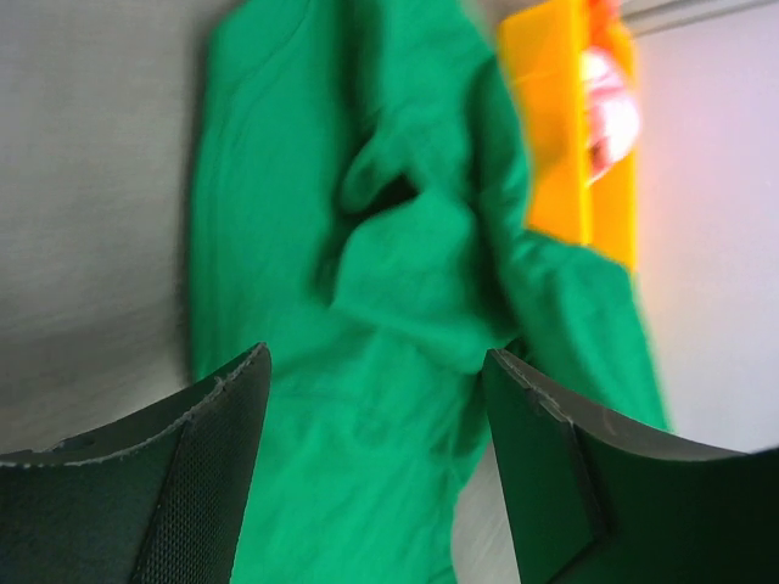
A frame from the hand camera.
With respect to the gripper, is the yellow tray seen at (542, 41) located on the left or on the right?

Right

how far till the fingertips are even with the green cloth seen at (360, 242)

2.9 in

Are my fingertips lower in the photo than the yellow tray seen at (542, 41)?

Yes

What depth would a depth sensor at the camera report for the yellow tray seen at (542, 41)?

13.3 in

